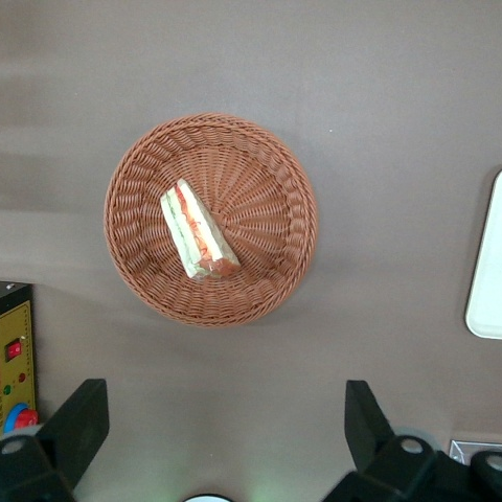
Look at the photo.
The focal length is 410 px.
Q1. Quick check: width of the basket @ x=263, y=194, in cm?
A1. approximately 29.1 centimetres

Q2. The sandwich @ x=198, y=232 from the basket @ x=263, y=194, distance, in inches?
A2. approximately 4.8 inches

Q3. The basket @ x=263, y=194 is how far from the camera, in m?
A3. approximately 0.581 metres

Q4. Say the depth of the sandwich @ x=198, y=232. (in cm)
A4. approximately 51.2 centimetres

